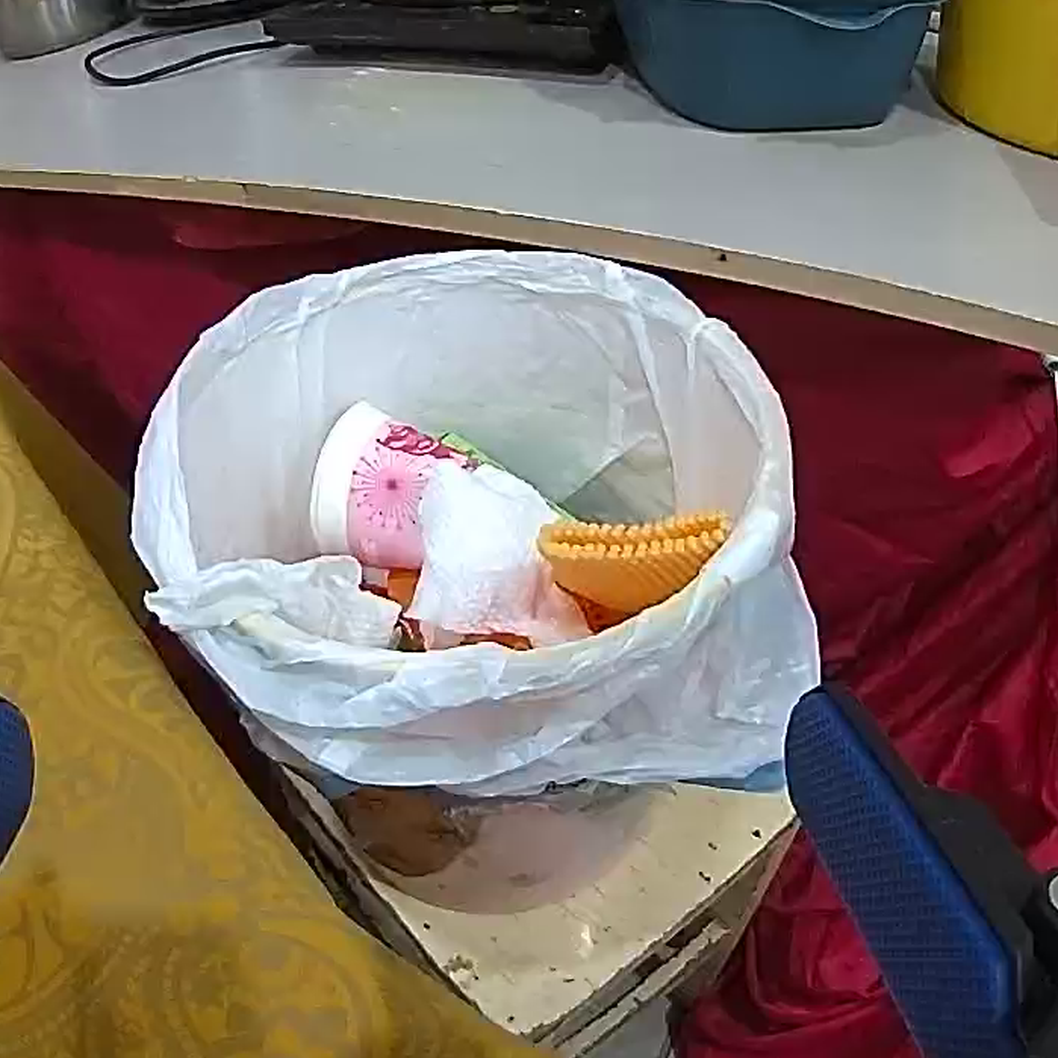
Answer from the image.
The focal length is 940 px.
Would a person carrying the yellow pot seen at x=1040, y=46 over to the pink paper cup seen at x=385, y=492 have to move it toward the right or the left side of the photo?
left
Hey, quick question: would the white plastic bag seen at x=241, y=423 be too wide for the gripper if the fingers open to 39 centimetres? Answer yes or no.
no
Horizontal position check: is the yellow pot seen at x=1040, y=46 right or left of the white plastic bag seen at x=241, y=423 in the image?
right
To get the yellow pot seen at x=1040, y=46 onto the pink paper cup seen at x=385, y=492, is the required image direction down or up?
down
